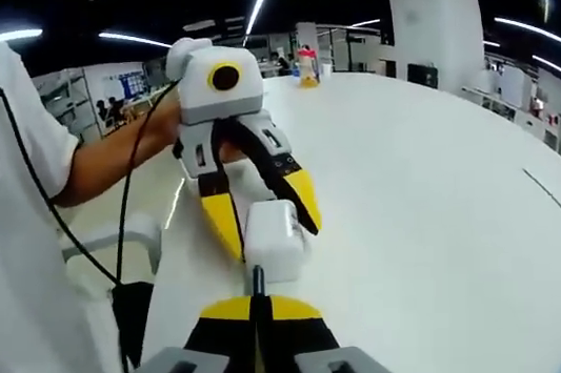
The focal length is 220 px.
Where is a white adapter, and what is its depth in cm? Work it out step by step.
Location: (275, 237)
Edges: (244, 241), (303, 241)
Size in pixels = 303 - 244 = 59 px
True size: about 3.7 cm
Depth = focal length * true size / size in pixels = 220 * 3.7 / 59 = 13.8 cm
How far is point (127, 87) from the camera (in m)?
5.33
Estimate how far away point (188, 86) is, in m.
0.16
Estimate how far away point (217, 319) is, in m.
0.09
